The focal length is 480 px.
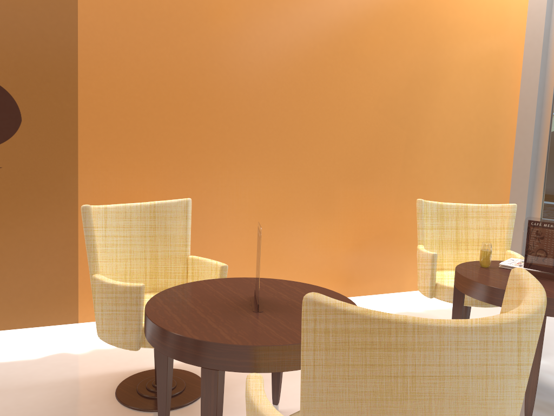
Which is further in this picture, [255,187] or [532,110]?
[532,110]

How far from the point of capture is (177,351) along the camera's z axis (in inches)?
64.4

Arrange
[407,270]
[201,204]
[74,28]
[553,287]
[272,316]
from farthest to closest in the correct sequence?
[407,270], [201,204], [74,28], [553,287], [272,316]

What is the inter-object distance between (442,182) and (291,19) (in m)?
2.02

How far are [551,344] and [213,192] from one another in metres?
2.73

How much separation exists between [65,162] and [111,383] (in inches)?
56.3

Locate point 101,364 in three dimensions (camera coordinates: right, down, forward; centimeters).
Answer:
(-105, 94, 289)

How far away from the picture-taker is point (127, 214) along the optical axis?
2.74 meters

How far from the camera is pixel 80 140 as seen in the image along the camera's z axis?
3.15 meters

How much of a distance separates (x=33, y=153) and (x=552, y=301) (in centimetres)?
306

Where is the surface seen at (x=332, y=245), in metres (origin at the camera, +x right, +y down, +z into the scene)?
(0.47, 0.32, 4.04)

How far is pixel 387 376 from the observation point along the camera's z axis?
3.10 feet

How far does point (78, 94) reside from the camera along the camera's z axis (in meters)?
3.11

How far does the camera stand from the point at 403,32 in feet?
13.4

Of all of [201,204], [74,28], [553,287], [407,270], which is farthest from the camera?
[407,270]

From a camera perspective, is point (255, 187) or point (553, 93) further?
point (553, 93)

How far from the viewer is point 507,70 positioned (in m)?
4.62

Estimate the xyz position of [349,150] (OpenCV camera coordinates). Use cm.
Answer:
(60, -48, 400)

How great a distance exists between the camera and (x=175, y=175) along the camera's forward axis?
135 inches

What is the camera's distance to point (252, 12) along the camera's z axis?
11.6 ft

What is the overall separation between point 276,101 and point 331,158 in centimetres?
67

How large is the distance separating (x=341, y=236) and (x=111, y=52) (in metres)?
2.26

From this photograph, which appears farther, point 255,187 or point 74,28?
point 255,187
